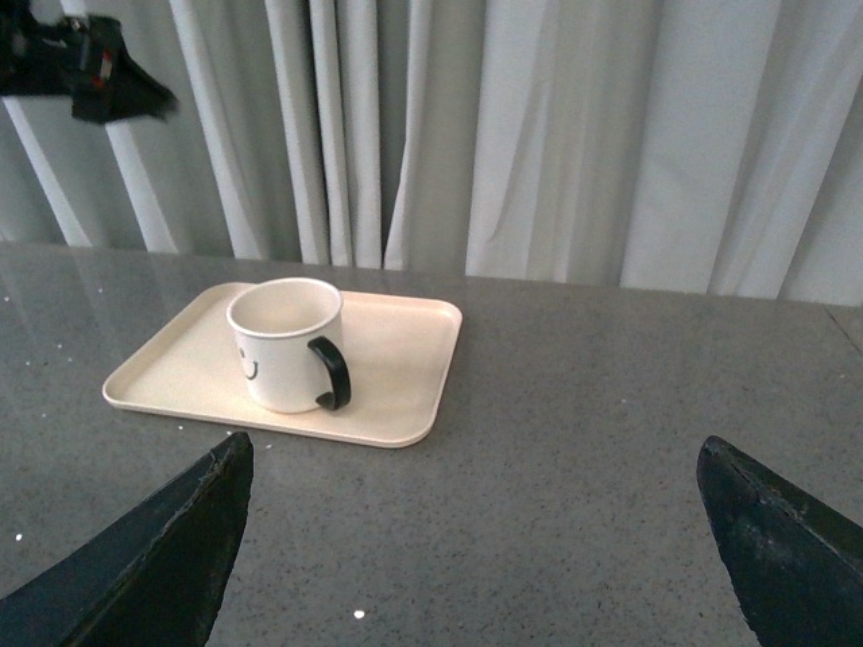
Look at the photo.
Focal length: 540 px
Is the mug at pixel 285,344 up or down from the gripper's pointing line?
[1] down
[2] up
1
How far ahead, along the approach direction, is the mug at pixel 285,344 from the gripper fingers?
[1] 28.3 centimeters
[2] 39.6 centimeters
1
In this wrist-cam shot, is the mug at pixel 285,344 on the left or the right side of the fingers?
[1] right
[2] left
2
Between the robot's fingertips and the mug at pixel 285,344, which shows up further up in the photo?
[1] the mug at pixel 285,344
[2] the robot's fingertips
1
